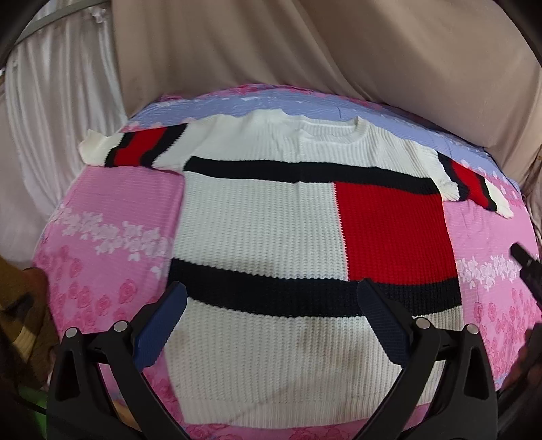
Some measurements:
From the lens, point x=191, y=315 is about 0.203 m away.
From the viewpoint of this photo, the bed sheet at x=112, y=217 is 0.288 m away.
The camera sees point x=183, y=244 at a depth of 0.245 m.
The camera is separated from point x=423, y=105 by 0.420 m.
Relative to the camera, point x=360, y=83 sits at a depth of 0.484 m.
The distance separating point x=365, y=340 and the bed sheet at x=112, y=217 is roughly 0.424 m.
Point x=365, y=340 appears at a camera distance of 0.191 m.
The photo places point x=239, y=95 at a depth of 0.522 m.
